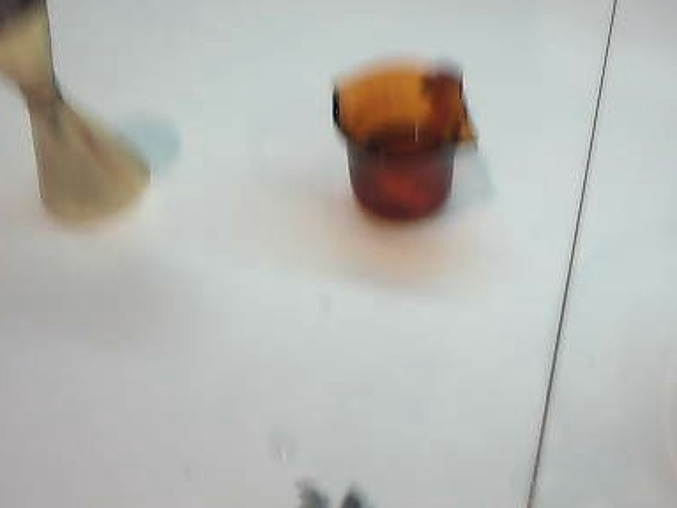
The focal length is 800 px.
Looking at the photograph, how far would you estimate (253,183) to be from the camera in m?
0.406

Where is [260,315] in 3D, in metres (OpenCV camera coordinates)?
(-0.034, 0.027, 0.368)

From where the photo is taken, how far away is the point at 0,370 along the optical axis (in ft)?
1.198

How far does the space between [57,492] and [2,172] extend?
16.9 centimetres

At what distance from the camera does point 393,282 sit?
1.215ft

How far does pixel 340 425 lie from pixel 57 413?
118 millimetres

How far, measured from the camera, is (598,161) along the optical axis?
39.6cm

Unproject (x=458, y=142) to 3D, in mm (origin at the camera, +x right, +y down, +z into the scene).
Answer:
(52, -48, 343)

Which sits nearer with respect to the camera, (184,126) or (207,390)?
(207,390)

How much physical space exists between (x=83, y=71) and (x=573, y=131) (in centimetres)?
26.9

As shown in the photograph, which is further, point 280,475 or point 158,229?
point 158,229

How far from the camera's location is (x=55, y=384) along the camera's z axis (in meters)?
0.359

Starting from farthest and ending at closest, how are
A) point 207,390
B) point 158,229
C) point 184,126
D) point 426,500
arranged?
1. point 184,126
2. point 158,229
3. point 207,390
4. point 426,500

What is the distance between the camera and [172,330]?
36.8 cm

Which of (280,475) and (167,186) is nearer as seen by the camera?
(280,475)

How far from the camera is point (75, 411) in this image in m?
0.353

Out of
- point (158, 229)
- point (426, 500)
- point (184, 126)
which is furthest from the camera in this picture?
point (184, 126)

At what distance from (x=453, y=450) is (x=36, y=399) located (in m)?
0.176

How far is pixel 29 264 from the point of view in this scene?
39.1 cm

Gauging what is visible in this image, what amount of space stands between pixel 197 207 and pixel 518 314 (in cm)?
16.3

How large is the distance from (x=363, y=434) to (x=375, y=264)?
80mm

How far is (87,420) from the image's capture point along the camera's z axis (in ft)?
1.148

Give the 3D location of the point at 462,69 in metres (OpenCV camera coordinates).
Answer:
(0.068, -0.102, 0.435)
